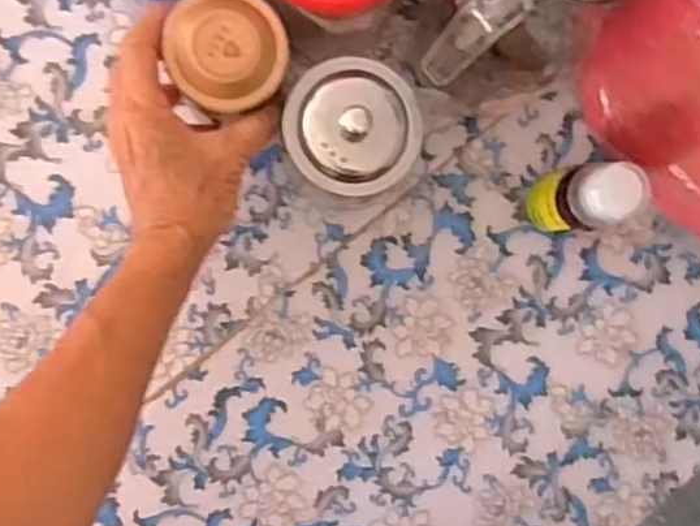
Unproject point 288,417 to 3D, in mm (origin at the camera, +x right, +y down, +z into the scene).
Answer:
(-42, 106, 552)

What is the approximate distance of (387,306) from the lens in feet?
1.830

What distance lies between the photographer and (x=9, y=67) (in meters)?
0.538

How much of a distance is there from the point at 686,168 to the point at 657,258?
94mm

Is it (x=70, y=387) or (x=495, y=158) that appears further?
(x=495, y=158)

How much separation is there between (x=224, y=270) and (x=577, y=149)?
0.854 feet

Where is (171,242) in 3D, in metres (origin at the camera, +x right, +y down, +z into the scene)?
(-0.084, -0.009, 0.385)

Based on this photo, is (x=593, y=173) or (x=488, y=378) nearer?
(x=593, y=173)

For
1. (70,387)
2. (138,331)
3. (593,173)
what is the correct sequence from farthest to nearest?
(593,173) → (138,331) → (70,387)

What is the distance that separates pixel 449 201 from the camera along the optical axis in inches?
22.07

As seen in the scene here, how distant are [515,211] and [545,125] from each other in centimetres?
6.4

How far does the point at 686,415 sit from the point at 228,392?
1.081 feet

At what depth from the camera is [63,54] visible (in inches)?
21.34

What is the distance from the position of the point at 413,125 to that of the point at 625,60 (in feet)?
0.481

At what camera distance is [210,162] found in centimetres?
41.5

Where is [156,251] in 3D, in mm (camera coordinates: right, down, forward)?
(-89, -5, 379)

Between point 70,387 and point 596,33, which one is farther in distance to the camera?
point 596,33

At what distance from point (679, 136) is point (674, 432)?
222 millimetres

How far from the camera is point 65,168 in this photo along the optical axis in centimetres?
54.2

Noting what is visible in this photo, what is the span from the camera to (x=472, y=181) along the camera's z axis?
0.562 metres

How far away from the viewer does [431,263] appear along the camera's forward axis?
0.561 metres

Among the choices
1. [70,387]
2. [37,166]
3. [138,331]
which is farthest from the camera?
[37,166]

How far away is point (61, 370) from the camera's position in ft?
1.108
